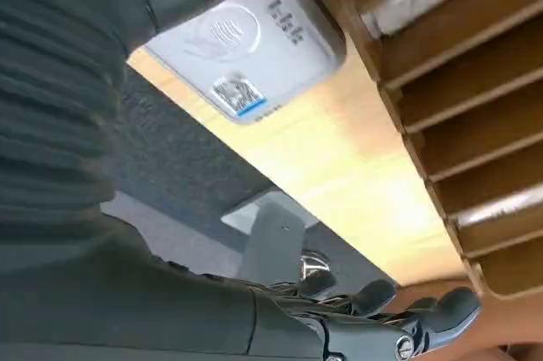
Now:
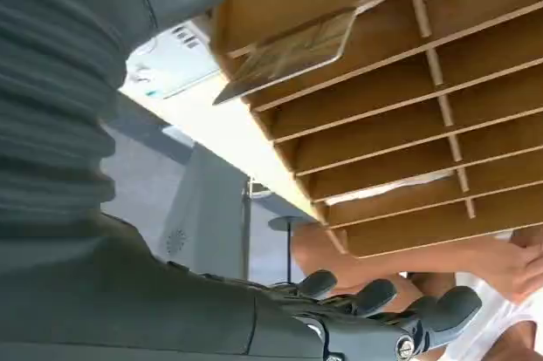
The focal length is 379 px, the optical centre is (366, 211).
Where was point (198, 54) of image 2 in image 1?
[306, 51]
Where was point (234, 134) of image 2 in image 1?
[321, 173]
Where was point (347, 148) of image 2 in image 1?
[500, 134]
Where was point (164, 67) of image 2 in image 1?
[263, 73]
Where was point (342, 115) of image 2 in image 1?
[502, 79]
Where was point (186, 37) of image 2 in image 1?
[291, 30]
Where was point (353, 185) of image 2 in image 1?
[501, 188]
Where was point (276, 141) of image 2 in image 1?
[406, 129]
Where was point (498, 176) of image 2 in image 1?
out of view
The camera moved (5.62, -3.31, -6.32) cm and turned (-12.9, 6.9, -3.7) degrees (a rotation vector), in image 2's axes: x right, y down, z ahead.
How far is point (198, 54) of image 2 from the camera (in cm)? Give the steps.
Match in image 1: (306, 51)
Lens distortion: small
Corrected for the turn = (306, 51) rotated by (12.9, -6.9, 3.7) degrees = (261, -75)
Disparity in y = -75 - 54 = -129 px
Pixels from centre = -75 - 211 = -286 px
Depth = (focal length · move down - pixels from centre · move ahead) / disparity = (379 · (-3.31) - (-286) · (-6.32)) / (-129) = (-1254.49 - 1807.52) / (-129) = -3062.01 / (-129) = 23.7 cm
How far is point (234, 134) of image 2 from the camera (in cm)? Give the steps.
Match in image 1: (321, 173)
Lens distortion: small
Corrected for the turn = (321, 173) rotated by (12.9, -6.9, 3.7) degrees = (276, 77)
Disparity in y = 77 - 134 = -57 px
Pixels from centre = 77 - 211 = -134 px
Depth = (focal length · move down - pixels from centre · move ahead) / disparity = (379 · (-3.31) - (-134) · (-6.32)) / (-57) = (-1254.49 - 846.88) / (-57) = -2101.37 / (-57) = 36.9 cm
